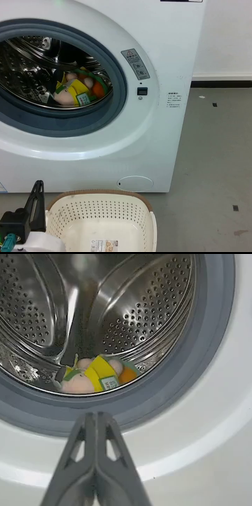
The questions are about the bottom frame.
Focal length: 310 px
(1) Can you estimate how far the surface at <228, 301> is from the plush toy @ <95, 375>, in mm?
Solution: About 277 millimetres, straight-line.
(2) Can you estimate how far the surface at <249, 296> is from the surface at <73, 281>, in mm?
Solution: About 412 millimetres, straight-line.
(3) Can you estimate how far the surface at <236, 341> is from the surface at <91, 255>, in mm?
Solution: About 394 millimetres, straight-line.
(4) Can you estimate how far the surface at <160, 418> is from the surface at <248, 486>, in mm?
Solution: About 169 millimetres, straight-line.
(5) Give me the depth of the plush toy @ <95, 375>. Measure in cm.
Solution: It's about 54.1 centimetres away.
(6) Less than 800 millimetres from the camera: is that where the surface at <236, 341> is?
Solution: yes
